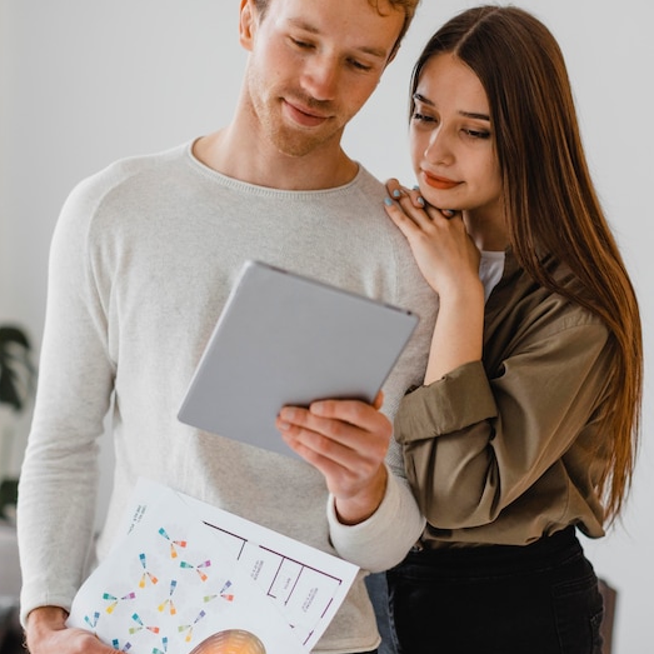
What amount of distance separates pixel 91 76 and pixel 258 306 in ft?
7.63

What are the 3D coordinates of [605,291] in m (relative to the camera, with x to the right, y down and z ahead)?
(0.37, -0.05, 1.39)

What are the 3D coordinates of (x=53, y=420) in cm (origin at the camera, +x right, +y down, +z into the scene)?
(-33, 11, 128)

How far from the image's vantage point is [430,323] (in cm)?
134

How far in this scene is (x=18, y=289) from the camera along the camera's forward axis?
3.28m

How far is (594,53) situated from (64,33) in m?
1.57

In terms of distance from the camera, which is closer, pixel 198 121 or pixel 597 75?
pixel 597 75

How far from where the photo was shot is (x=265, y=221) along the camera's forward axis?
1.24 m

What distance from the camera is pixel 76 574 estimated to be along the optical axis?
4.18 ft

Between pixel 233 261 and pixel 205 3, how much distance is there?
6.15ft

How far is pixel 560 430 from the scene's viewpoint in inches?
53.9

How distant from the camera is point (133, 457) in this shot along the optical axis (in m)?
1.25

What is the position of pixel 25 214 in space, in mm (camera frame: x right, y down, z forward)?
(-927, -346, 3233)

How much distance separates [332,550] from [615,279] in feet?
1.74

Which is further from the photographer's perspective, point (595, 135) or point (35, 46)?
point (35, 46)

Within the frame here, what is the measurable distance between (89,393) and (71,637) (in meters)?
0.28

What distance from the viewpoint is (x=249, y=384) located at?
3.39 ft

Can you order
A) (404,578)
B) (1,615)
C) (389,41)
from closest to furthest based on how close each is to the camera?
(389,41)
(404,578)
(1,615)

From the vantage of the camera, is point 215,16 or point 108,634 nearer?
point 108,634

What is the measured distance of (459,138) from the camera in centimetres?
140

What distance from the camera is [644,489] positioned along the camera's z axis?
2451 millimetres

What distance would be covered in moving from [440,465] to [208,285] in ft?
1.20

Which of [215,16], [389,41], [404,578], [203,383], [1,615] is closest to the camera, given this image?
[203,383]
